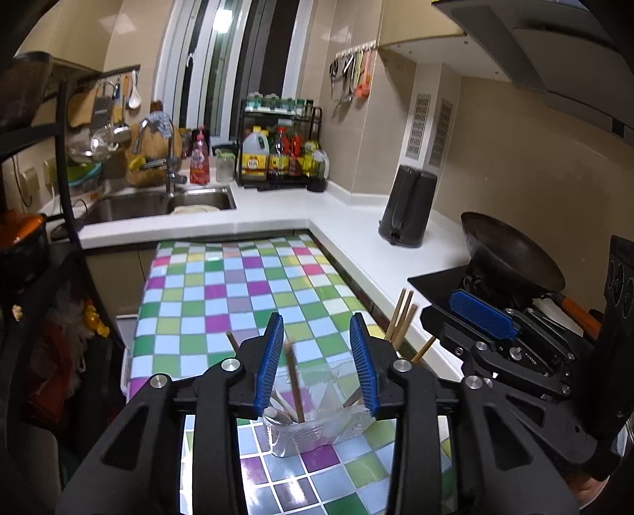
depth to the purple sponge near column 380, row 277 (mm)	Can't see any purple sponge
estimated depth of the checkered tablecloth near column 222, row 301 (mm)	483
distant one of point column 225, row 72, point column 120, row 355	point column 225, row 72
point column 316, row 84 distance from point column 156, row 303 (mm)	1261
metal spoon in frame	Yes
